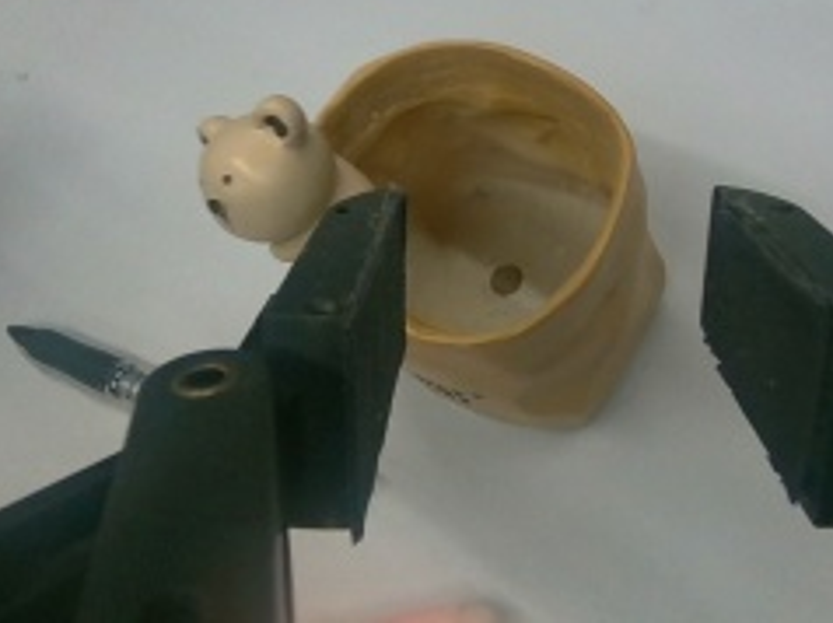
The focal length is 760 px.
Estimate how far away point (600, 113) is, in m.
0.154
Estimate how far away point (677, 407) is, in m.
0.195
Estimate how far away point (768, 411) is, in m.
0.087
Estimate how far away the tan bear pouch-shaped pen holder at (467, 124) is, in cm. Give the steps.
Real size: about 9.7 cm
Opposite edges: (442, 43), (581, 421)
Size in pixels = sqrt((581 - 442)^2 + (421 - 43)^2) = 403 px
Distance = focal length * real size / size in pixels = 760 * 9.7 / 403 = 18.3 cm
